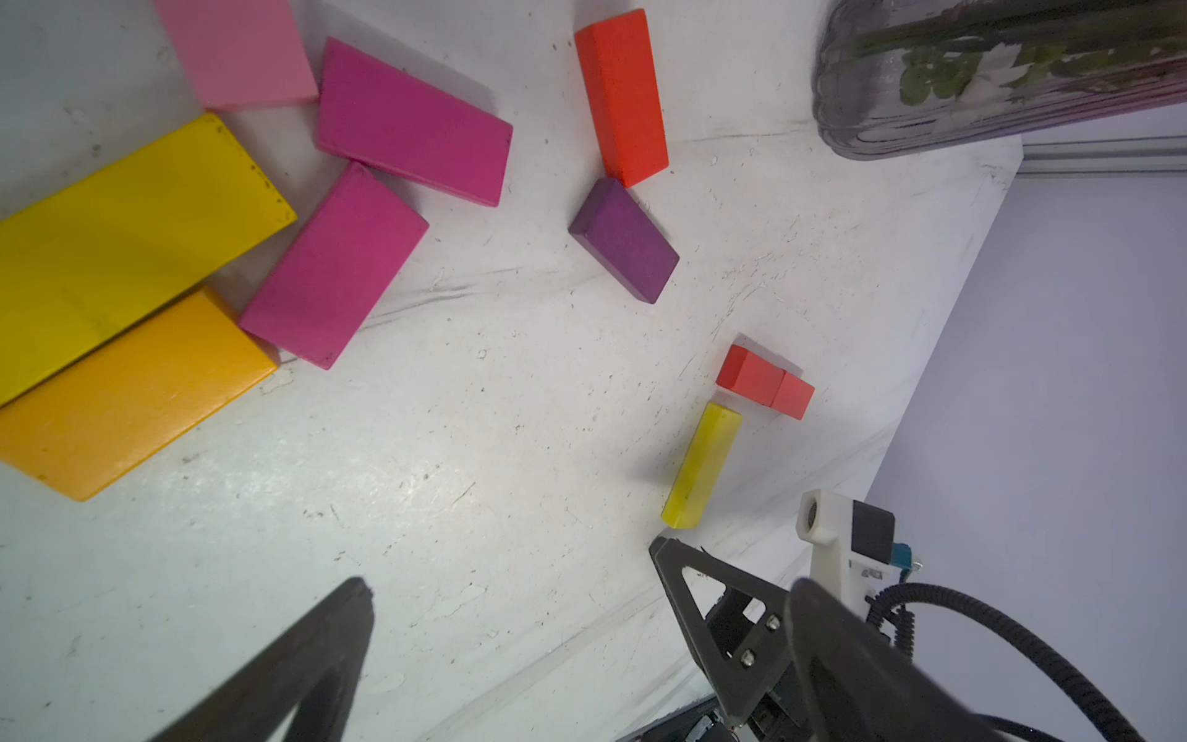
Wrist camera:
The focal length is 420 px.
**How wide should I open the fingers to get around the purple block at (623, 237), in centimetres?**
3.3 cm

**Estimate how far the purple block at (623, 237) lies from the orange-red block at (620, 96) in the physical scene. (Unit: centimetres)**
5.4 cm

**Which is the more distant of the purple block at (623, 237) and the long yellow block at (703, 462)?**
The long yellow block

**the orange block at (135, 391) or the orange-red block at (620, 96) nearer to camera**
The orange block

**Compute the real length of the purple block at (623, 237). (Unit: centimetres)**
5.9 cm

